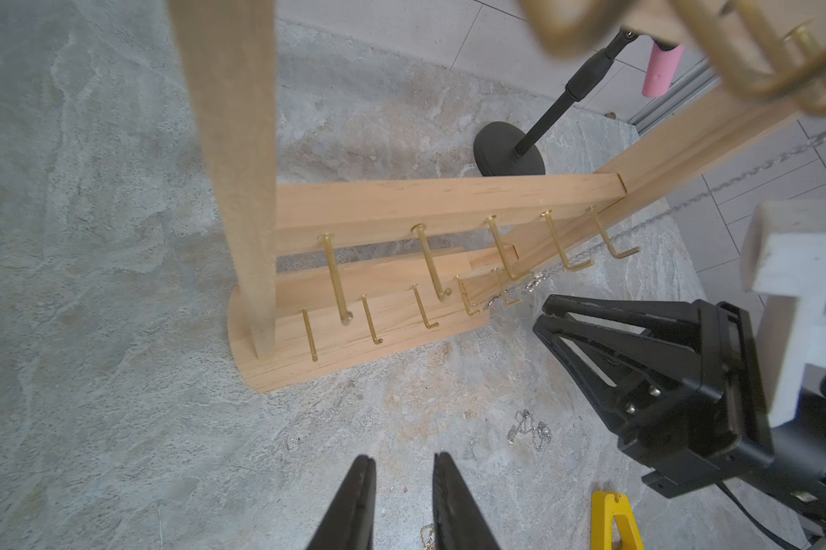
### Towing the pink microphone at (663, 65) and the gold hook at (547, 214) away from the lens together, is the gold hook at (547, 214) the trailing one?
Yes.

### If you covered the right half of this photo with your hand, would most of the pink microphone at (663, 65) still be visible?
No.

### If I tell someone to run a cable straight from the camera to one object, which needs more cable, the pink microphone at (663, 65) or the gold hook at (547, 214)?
The pink microphone.

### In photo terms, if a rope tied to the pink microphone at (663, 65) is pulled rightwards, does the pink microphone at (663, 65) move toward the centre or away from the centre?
Away from the centre.

